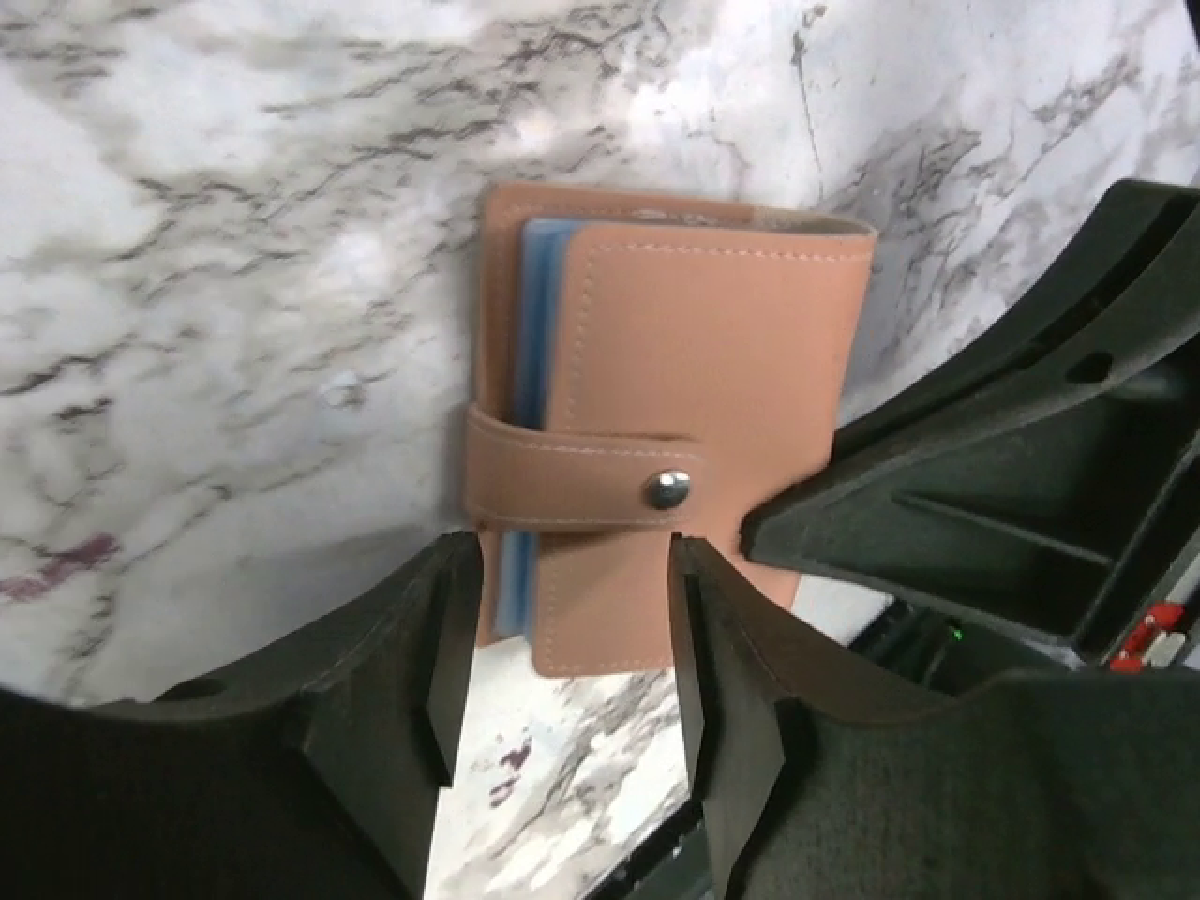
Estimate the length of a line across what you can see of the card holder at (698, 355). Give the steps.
Actual size: about 10.8 cm
Edges: (635, 671), (682, 197)
Apparent size = sqrt((682 - 635)^2 + (671 - 197)^2) = 476 px
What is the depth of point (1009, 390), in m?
0.159
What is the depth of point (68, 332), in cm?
10.0
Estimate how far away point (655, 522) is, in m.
0.155
